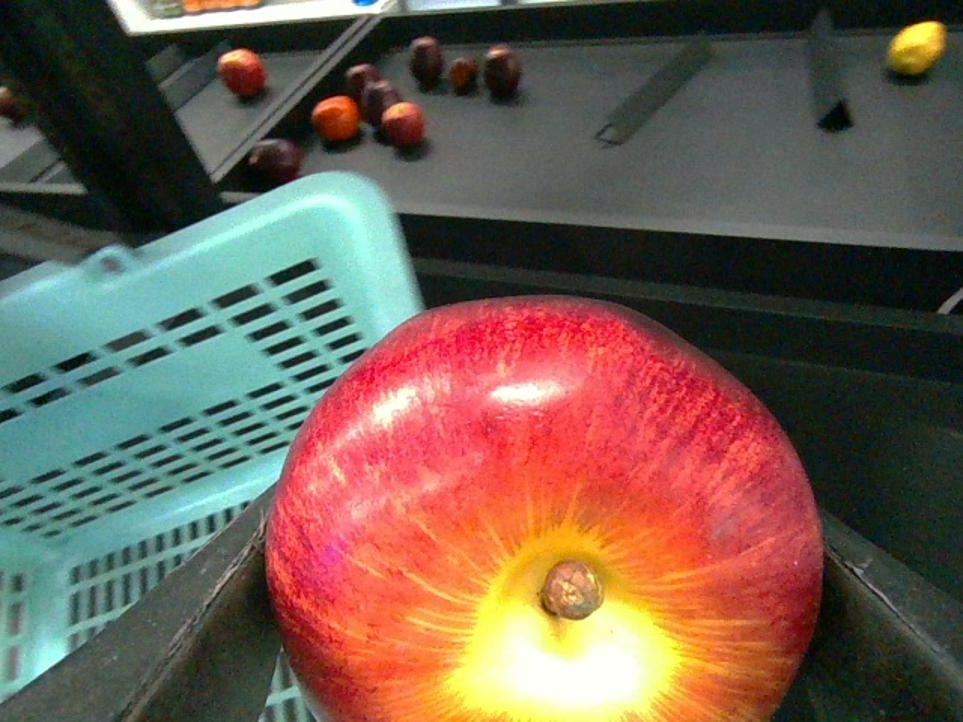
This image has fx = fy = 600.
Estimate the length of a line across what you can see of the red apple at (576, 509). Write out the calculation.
Physical size ~ 6.6 cm
Opposite edges: (274, 509), (816, 509)
Apparent size = 816 - 274 = 542 px
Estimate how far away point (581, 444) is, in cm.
6.4
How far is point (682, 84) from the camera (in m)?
1.048
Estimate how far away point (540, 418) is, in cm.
6.4
